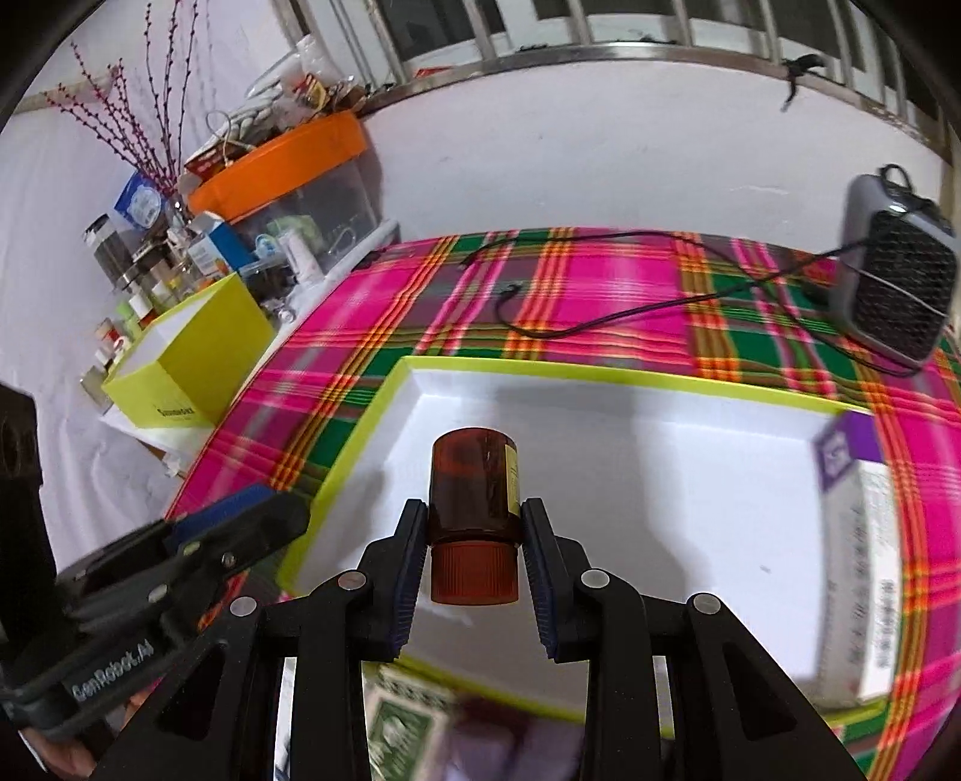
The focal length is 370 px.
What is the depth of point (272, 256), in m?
0.460
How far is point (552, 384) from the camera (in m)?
0.197
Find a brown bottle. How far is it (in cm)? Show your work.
Position in the image: (475, 532)
Edges: (429, 516), (519, 516)
Apparent size = 519 − 429 = 90 px
Real size ≈ 2.8 cm
Distance = focal length × real size / apparent size = 370 × 2.8 / 90 = 11.5 cm
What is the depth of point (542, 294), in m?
0.293
